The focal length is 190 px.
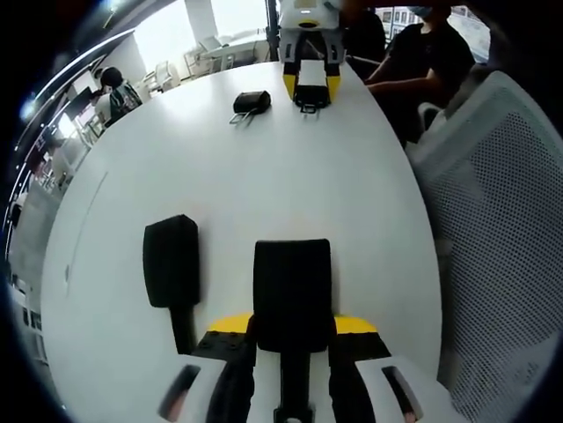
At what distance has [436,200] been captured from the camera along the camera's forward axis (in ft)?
0.52

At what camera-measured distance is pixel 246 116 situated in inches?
8.95

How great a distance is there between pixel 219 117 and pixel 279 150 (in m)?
0.14

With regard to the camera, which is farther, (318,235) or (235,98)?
(235,98)

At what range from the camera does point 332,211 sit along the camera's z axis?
6.08 inches

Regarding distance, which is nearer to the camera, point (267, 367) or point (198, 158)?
point (267, 367)

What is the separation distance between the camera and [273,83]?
0.28 meters

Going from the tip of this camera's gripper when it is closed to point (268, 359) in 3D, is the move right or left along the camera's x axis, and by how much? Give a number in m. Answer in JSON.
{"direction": "left", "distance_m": 0.019}

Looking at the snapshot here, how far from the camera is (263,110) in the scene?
23.3 cm

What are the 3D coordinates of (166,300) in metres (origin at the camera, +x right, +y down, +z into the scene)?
(-0.095, 0.058, 0.111)

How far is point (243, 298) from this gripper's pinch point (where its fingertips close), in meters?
0.04

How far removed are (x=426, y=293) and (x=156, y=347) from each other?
0.783 ft

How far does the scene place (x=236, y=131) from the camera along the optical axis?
0.21 m

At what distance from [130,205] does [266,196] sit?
0.19 m

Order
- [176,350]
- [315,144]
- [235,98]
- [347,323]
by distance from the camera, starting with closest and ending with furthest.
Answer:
[347,323] < [176,350] < [315,144] < [235,98]

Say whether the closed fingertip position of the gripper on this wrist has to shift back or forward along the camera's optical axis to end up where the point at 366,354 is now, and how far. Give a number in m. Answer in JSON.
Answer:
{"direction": "back", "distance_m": 0.058}

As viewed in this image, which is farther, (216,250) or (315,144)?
(315,144)

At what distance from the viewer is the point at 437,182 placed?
0.16m

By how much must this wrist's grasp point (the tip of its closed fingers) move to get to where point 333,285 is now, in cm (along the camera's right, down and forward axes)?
(2.8, -1.5, 1.3)

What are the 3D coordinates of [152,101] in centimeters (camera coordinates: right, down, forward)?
(-43.0, -38.3, 36.5)

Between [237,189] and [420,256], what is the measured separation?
177 mm

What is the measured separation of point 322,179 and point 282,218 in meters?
0.05

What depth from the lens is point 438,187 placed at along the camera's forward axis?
15.6 centimetres

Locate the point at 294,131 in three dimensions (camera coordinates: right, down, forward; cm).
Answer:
(0.4, -11.1, 20.4)

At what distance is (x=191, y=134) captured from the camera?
225 mm

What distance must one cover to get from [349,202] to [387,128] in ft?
0.48

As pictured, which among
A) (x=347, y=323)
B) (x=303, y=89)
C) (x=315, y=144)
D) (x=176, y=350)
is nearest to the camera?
(x=347, y=323)
